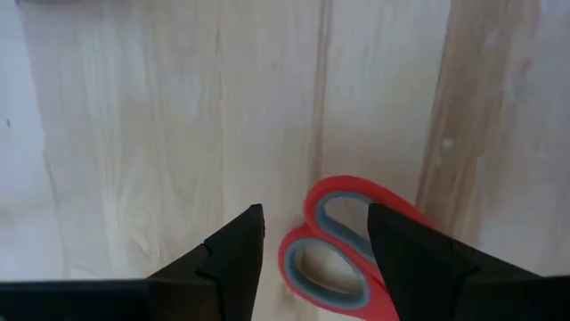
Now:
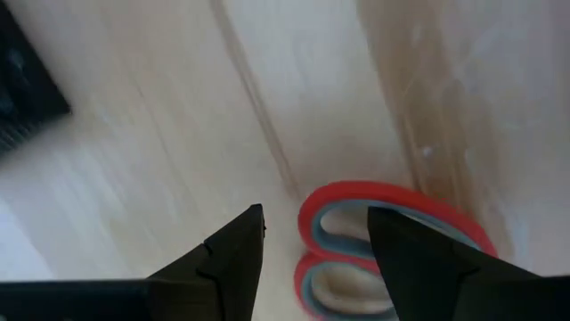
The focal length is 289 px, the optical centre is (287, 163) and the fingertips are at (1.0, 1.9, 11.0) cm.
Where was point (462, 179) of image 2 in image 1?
[465, 180]
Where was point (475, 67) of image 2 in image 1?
[524, 87]
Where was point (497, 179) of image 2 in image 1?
[493, 191]
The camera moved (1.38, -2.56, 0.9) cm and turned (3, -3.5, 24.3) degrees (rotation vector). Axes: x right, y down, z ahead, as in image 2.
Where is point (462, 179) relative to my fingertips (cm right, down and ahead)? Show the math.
Match in image 1: (465, 180)
Lens distortion: small
Without the rotation = (465, 180) rotated by (-3, 3.5, -24.3) degrees = (483, 114)
Parallax in y = 114 − 179 = -65 px
Pixels from centre = 114 − 163 = -49 px
Depth = (focal length × move down − pixels from centre × move ahead) ÷ parallax = (289 × (-2.56) − (-49) × 0.9) ÷ (-65) = (-739.84 − (-44.1)) ÷ (-65) = -695.74 ÷ (-65) = 10.7 cm
Right of the camera = (x − centre x) × depth ÷ focal length = (462 − 287) × 10.7 ÷ 289 = 6.5 cm
Down from the camera = (y − centre y) × depth ÷ focal length = (179 − 163) × 10.7 ÷ 289 = 0.6 cm
Offset = (right, down, depth) − fingertips = (6.5, 0.6, 10.7) − (1.0, 1.9, 11.0) = (5.5, -1.3, -0.3) cm
Between the fingers? no
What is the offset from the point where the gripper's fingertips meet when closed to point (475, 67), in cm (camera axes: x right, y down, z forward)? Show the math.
Match in image 1: (524, 87)
Lens distortion: small
Without the rotation = (524, 87) rotated by (-3, 3.5, -24.3) degrees = (497, 3)
Parallax in y = 3 − 67 = -64 px
Pixels from centre = 3 − 163 = -160 px
Depth = (focal length × move down − pixels from centre × move ahead) ÷ parallax = (289 × (-2.56) − (-160) × 0.9) ÷ (-64) = (-739.84 − (-144)) ÷ (-64) = -595.84 ÷ (-64) = 9.3 cm
Right of the camera = (x − centre x) × depth ÷ focal length = (475 − 287) × 9.3 ÷ 289 = 6.0 cm
Down from the camera = (y − centre y) × depth ÷ focal length = (67 − 163) × 9.3 ÷ 289 = -3.1 cm
Offset = (right, down, depth) − fingertips = (6.0, -3.1, 9.3) − (1.0, 1.9, 11.0) = (5.0, -5.0, -1.7) cm
Between the fingers? no
